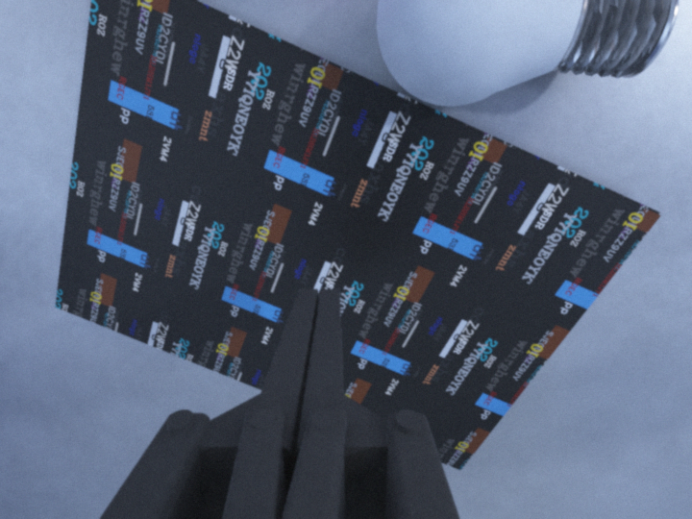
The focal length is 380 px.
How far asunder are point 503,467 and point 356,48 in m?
0.231

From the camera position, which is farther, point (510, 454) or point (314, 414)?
point (510, 454)

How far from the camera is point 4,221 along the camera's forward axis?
0.193 meters

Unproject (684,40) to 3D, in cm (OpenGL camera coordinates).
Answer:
(12.2, 7.9, -13.7)

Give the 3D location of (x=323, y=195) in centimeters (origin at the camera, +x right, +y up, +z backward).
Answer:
(-0.9, 2.6, -15.7)

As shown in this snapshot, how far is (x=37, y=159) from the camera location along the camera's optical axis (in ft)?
0.588

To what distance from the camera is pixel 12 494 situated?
0.909 ft

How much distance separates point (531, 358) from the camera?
0.175 meters

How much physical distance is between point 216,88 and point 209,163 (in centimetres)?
2.9

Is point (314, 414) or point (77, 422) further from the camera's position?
point (77, 422)

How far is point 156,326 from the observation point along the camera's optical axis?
190 mm

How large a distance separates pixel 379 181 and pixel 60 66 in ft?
0.476

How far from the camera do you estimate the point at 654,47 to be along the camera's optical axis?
109 mm

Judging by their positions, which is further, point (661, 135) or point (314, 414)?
point (661, 135)

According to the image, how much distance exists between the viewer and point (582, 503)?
22.3 centimetres

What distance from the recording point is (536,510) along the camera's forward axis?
229 mm

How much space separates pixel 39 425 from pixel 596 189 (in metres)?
0.339
